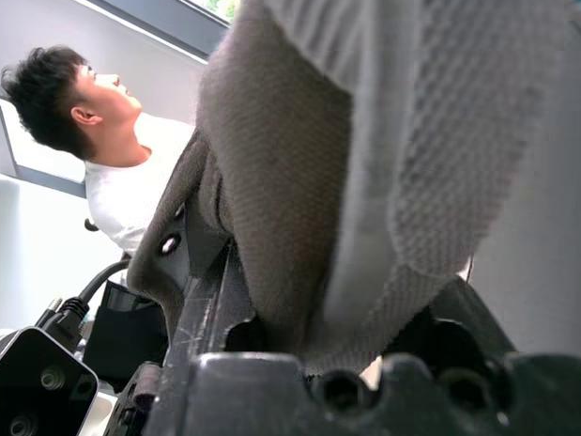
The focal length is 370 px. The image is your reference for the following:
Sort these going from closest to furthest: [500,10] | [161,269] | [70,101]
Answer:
[500,10] → [161,269] → [70,101]

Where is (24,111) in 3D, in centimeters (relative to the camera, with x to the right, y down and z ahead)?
(-60.5, -24.3, 83.7)

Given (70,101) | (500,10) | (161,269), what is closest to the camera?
(500,10)

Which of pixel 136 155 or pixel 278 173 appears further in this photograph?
pixel 136 155

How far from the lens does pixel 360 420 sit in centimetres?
5.0

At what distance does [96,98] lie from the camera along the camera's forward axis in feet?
2.826

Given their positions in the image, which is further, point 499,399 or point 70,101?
point 70,101

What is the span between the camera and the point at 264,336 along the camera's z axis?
0.067 meters

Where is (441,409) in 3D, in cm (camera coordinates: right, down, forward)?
(2.1, 2.7, 5.2)

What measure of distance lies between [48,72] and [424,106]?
999 mm

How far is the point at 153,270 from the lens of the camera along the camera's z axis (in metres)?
0.098

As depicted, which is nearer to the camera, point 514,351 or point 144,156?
point 514,351

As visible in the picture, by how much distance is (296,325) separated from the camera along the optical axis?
6.6 cm

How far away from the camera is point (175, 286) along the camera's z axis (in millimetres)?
101

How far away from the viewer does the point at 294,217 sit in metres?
0.063

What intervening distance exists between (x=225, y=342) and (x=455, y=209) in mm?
43

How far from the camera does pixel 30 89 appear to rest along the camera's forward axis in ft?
2.686

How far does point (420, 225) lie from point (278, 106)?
3.0 centimetres

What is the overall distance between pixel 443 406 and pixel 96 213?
982 mm

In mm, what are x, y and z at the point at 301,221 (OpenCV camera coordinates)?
(2, 1, 63)

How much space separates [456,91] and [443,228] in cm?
2.2

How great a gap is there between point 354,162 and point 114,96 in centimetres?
96.8

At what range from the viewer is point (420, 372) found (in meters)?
0.057
